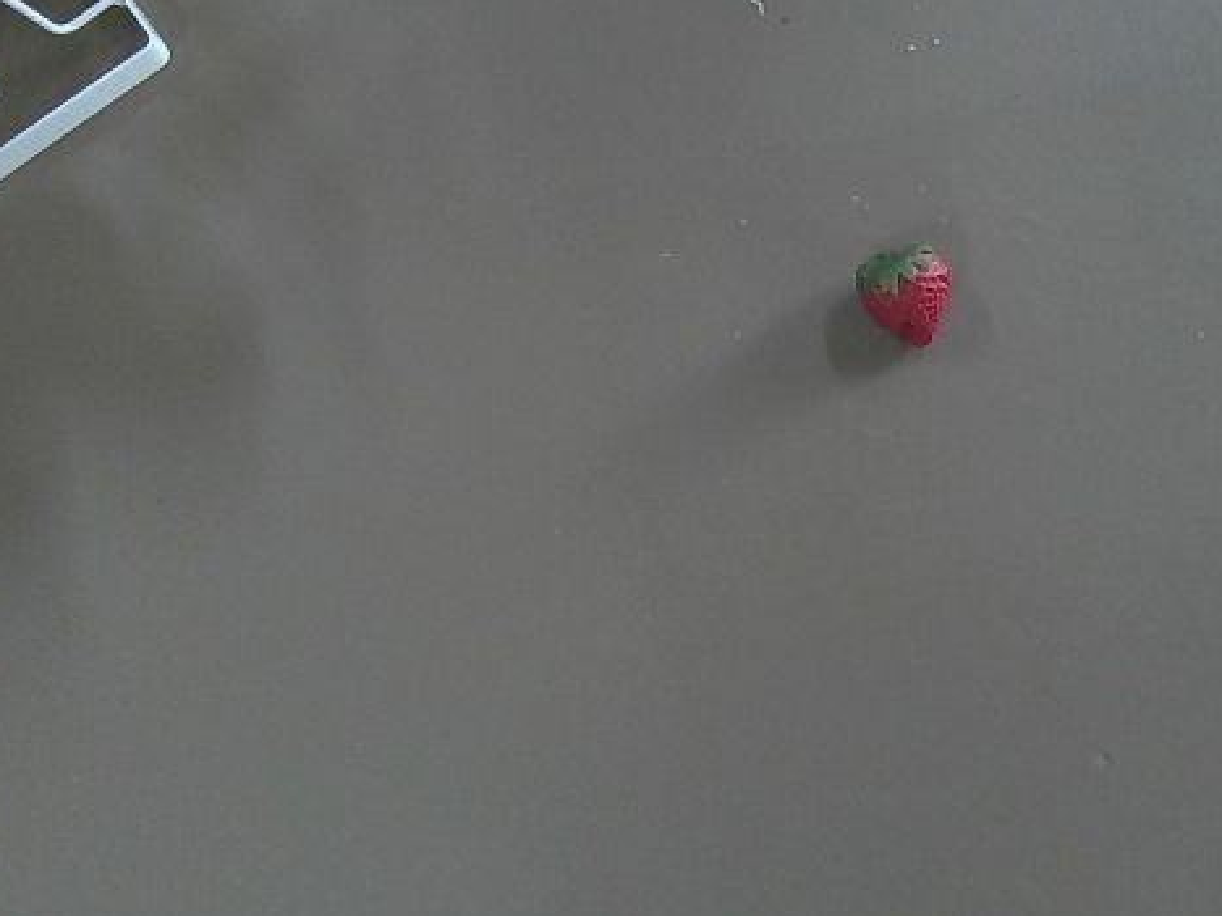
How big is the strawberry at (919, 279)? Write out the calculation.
True size ≈ 3.2 cm
Edges: (878, 321), (943, 256)
Size in the image = √((943 - 878)² + (321 - 256)²) = 92 px
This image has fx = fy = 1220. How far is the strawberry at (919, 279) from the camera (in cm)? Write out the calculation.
Distance = focal length · true size / size in the image = 1220 · 3.2 / 92 = 42.4 cm
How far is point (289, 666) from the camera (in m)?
0.423
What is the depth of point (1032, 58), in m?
0.463
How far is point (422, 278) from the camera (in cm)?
44.7
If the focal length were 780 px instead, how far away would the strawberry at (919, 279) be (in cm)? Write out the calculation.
Distance = focal length · true size / size in the image = 780 · 3.2 / 92 = 27.1 cm
